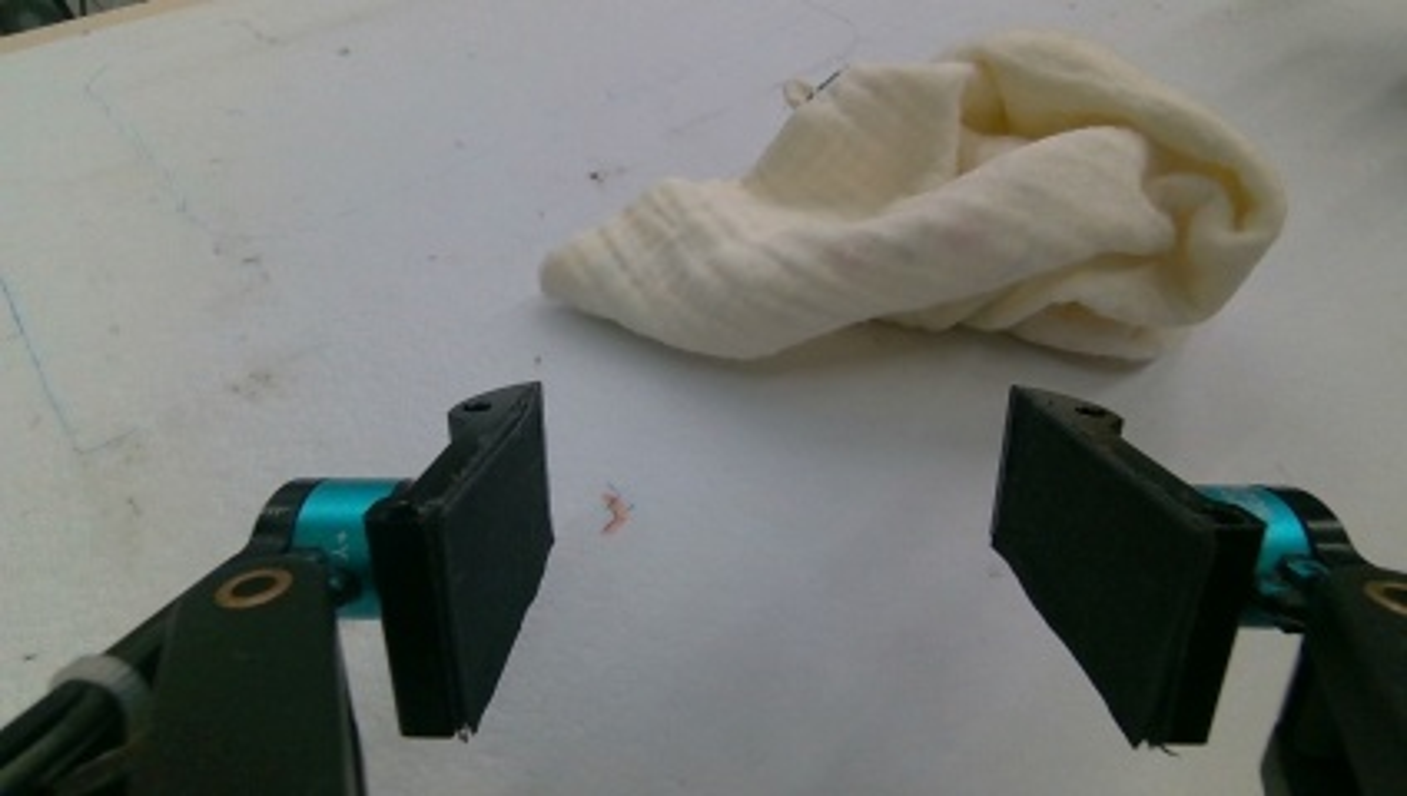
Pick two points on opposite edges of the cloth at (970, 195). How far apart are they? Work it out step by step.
True span: about 16.1 cm
Opposite edges: (645, 195), (1282, 195)
Span in the image = 1282 - 645 = 637 px
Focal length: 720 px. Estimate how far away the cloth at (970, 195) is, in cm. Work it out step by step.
Distance = focal length * true span / span in the image = 720 * 16.1 / 637 = 18.2 cm
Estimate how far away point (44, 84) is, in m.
0.295
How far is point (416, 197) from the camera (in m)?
0.248
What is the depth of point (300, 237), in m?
0.235
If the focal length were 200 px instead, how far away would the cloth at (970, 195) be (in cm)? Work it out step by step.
Distance = focal length * true span / span in the image = 200 * 16.1 / 637 = 5.1 cm
